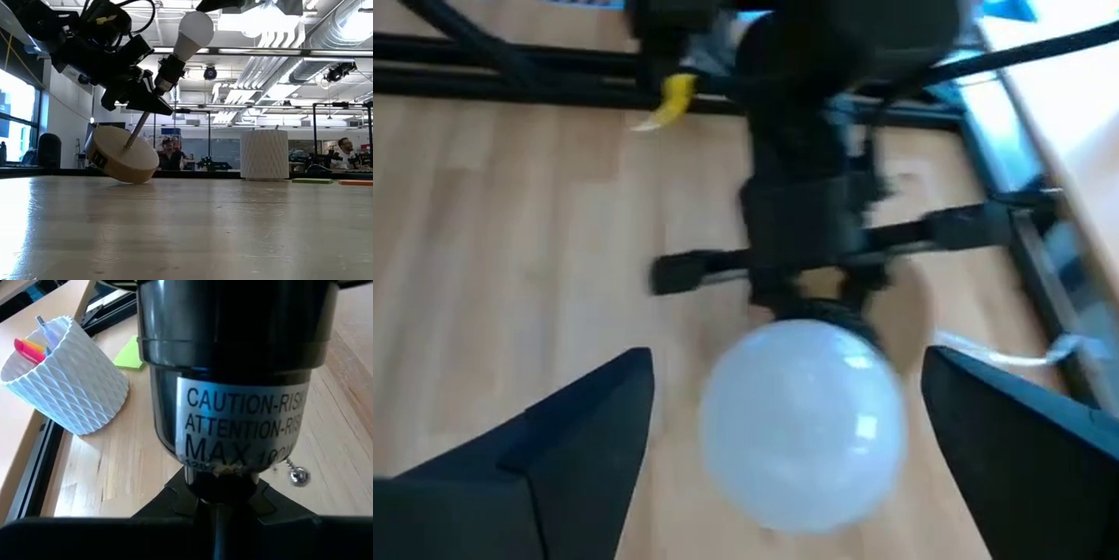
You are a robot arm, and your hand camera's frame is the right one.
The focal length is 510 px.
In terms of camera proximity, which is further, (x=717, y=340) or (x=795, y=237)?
(x=717, y=340)

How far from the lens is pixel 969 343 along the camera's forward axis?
18.69 inches

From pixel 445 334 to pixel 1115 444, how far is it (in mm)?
439

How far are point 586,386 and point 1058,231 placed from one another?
63.7 cm

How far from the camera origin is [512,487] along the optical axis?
2.20 inches

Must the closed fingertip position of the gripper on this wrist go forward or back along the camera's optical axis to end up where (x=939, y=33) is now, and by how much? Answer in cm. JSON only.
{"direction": "forward", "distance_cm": 8.7}

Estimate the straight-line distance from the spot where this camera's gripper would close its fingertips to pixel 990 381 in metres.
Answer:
0.040

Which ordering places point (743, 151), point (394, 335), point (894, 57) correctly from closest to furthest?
point (894, 57)
point (394, 335)
point (743, 151)

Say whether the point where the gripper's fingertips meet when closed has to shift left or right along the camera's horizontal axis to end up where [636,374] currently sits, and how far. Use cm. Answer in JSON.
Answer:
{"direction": "left", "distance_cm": 3.1}

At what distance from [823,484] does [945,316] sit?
15.10 inches

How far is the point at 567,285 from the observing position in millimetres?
437

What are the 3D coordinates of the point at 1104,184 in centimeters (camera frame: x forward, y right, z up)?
(66.7, 47.6, 12.7)

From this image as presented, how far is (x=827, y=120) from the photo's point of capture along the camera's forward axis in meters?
0.252

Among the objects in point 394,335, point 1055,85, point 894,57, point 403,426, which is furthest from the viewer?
point 1055,85

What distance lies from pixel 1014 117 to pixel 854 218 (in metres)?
0.658

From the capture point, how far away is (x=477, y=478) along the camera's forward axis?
0.187 ft

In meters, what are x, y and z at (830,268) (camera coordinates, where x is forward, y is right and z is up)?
(0.263, 0.044, 0.006)

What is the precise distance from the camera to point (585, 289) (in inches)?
17.20

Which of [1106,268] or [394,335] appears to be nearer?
[394,335]

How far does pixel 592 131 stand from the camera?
21.18 inches

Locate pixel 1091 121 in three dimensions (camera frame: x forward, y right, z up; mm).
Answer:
(744, 512, 234)

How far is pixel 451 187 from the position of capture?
0.471 meters

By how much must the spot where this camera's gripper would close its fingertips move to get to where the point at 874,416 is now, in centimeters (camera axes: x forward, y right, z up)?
(4.0, 2.8, -2.1)

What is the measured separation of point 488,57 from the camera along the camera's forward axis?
49.6 cm

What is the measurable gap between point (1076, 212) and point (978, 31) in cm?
37.0

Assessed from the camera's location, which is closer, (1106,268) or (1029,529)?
(1029,529)
